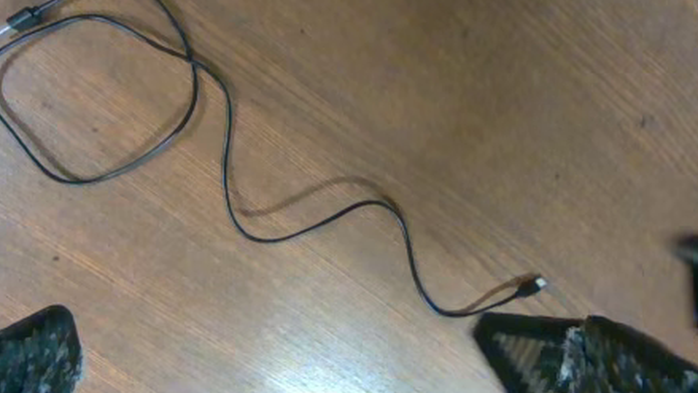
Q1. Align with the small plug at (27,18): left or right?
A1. Left

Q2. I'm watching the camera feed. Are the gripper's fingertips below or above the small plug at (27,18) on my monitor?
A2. Below

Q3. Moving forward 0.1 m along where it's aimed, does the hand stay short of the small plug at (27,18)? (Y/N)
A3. Y

